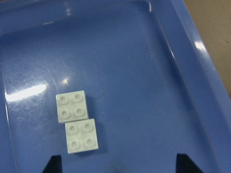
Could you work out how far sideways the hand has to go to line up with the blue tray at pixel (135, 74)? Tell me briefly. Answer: 2.7 cm to the right.
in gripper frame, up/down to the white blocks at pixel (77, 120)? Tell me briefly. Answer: Move 2.3 cm up.
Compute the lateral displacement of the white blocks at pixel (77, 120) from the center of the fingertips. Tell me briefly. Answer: 4.1 cm to the left, roughly.
